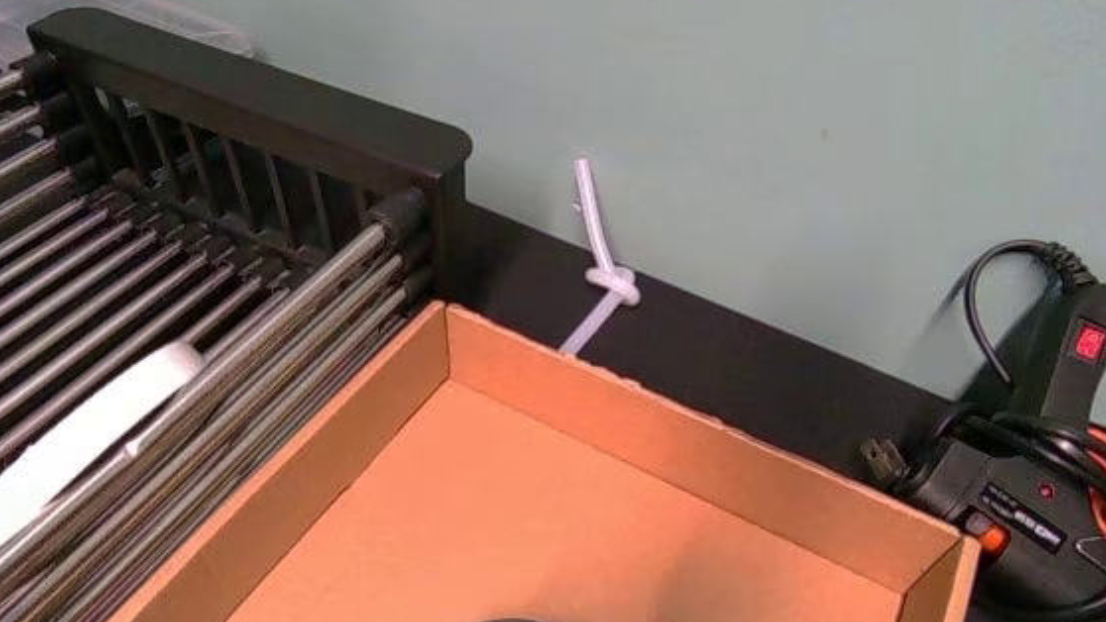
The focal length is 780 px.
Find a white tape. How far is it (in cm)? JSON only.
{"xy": [66, 452], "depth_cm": 19.4}
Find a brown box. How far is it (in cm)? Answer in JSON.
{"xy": [484, 478], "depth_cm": 29.1}
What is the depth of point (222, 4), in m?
0.426
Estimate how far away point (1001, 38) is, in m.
0.242
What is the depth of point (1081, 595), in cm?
23.7
